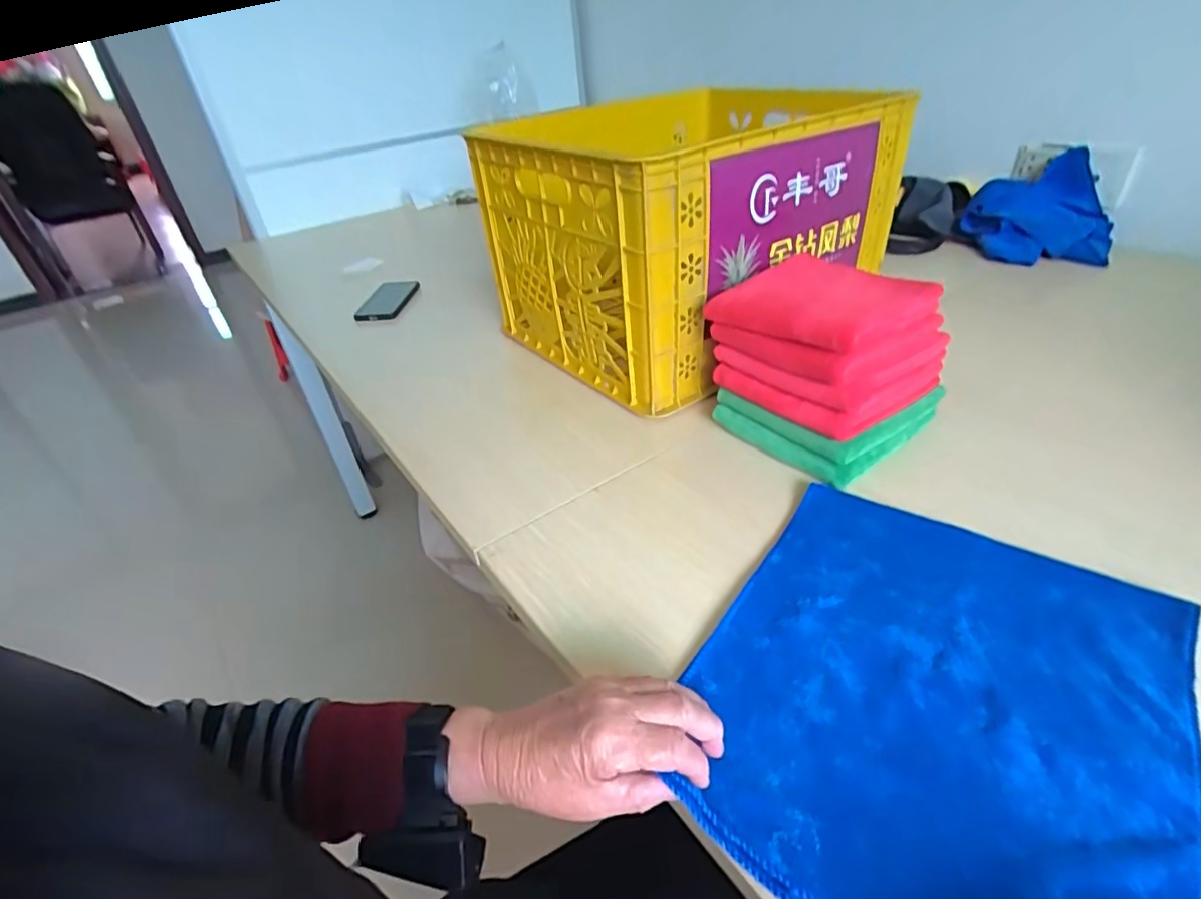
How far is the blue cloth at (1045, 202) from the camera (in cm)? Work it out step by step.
Edge pixels: (955, 226), (1112, 226)
Real size ≈ 28.8 cm
Size in the image = 1112 - 955 = 157 px
Focal length ≈ 590 px
Depth = focal length * real size / size in the image = 590 * 28.8 / 157 = 108.2 cm
